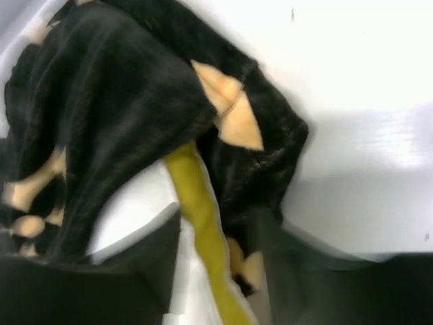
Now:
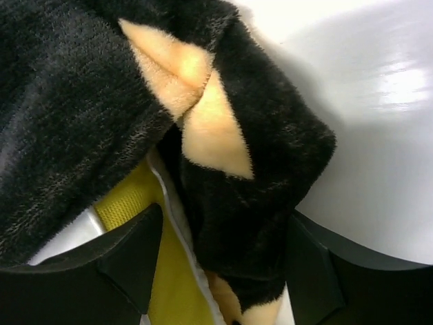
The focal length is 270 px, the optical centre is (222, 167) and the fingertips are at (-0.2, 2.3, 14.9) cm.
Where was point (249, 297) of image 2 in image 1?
[250, 247]
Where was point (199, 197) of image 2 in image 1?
[226, 169]
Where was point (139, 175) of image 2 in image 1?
[188, 153]
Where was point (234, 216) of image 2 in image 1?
[251, 173]
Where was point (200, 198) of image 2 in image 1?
[226, 169]
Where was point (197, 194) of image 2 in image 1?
[225, 167]
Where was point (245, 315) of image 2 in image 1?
[247, 261]
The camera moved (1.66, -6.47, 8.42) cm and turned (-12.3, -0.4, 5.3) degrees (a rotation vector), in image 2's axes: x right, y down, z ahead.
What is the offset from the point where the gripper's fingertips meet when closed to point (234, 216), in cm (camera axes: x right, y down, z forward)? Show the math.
Match in image 1: (251, 173)
Lens distortion: small
With the camera's turn undone = (251, 173) rotated by (12.3, 0.4, -5.3) degrees = (251, 112)
Parallax in y = 112 - 216 = -104 px
Pixels from centre = 112 - 167 = -55 px
Depth = (focal length * move down - pixels from centre * move ahead) / parallax = (270 * (-6.47) - (-55) * 8.42) / (-104) = (-1746.9 - (-463.1)) / (-104) = -1283.8 / (-104) = 12.3 cm
Right of the camera = (x - centre x) * depth / focal length = (234 - 222) * 12.3 / 270 = 0.5 cm
Down from the camera = (y - centre y) * depth / focal length = (216 - 167) * 12.3 / 270 = 2.2 cm
From the fingertips = (right, down, depth) - fingertips = (0.5, 2.2, 12.3) - (-0.2, 2.3, 14.9) = (0.7, -0.1, -2.6) cm
If I closed now, would that point be between the fingertips? no
